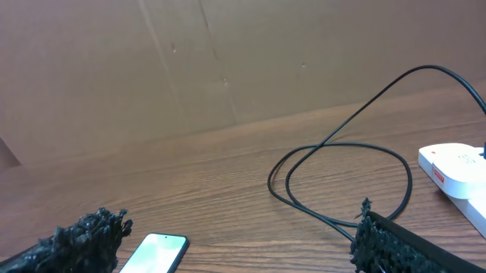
**Question:** Is the white socket at 456,167 left or right of the gripper, and by how much, in cm? Number only. Positive means right.
**Answer:** 23.4

**Question:** In the approach direction, what's the distance between the fingertips and the white socket at 456,167, in cm? Number only.
**Answer:** 15.8

